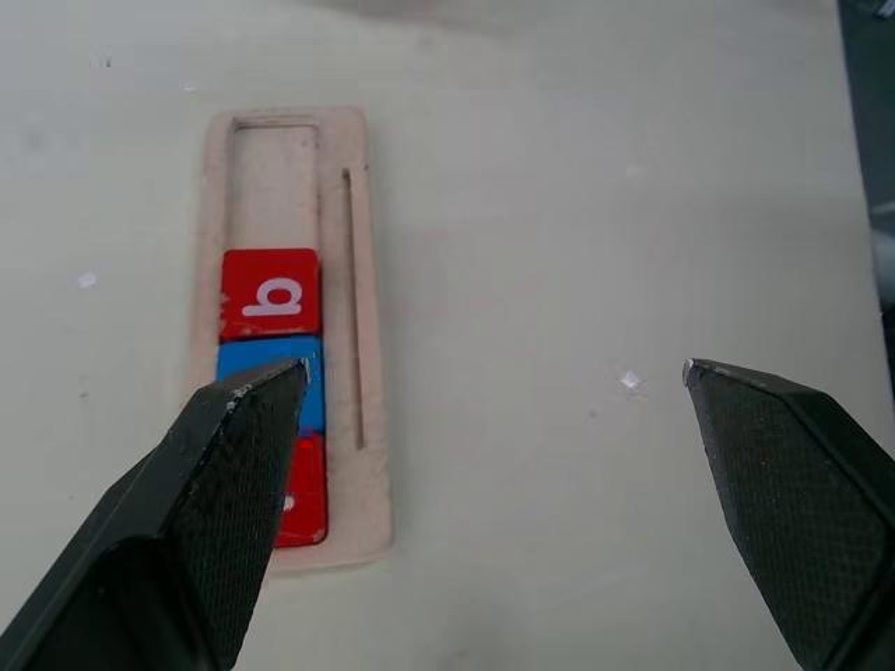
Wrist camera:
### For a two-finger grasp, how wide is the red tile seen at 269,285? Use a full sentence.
A grasp on the red tile seen at 269,285 requires a jaw opening of about 3.1cm.

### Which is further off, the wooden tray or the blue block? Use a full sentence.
Between the wooden tray and the blue block, the greater distance from the camera belongs to the wooden tray.

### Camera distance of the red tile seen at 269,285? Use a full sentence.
From the viewpoint of this photo, the red tile seen at 269,285 is 17.6cm away.

